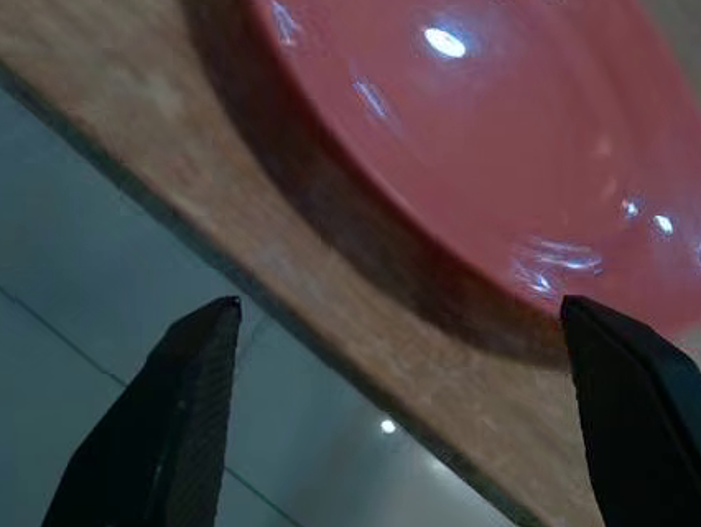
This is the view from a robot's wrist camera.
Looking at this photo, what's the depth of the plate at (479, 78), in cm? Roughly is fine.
22 centimetres
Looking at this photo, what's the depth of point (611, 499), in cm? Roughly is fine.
9 centimetres
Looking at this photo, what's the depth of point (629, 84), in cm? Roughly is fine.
27 centimetres
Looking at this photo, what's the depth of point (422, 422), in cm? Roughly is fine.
15 centimetres
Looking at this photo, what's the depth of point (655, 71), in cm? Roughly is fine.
27 centimetres
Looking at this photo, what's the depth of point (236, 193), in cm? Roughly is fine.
14 centimetres
